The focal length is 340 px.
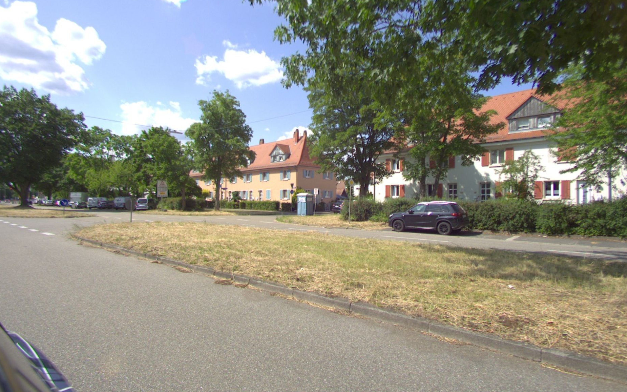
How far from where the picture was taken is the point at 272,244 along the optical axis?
10356 millimetres

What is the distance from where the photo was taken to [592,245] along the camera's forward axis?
14.5 metres

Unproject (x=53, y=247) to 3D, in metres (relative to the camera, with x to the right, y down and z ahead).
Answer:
(-8.77, 1.70, 11.23)

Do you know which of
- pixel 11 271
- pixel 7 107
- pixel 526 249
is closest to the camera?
pixel 11 271

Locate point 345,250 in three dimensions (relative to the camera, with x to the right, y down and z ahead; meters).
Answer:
(0.86, 1.44, 9.26)

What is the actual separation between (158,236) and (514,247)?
1423cm

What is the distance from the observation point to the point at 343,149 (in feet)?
81.3

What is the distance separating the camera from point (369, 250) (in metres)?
9.39

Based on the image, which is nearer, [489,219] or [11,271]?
[11,271]

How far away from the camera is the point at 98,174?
71397mm

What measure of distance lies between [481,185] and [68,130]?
5202cm

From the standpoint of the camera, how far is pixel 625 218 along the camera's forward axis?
47.4 feet

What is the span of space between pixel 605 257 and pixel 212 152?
32.8 m

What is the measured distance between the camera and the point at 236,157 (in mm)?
38152

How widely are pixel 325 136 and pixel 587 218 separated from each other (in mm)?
20959

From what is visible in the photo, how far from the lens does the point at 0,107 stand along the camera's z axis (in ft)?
141

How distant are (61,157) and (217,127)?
90.4ft

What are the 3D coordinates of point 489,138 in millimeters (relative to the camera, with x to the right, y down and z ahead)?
(10831, -3481, 21049)

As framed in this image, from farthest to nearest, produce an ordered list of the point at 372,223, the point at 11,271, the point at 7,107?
the point at 7,107, the point at 372,223, the point at 11,271

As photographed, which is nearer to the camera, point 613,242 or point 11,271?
point 11,271

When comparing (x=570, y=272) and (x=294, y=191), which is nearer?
(x=570, y=272)

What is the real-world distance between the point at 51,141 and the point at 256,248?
55005 mm

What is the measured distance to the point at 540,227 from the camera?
54.1 feet
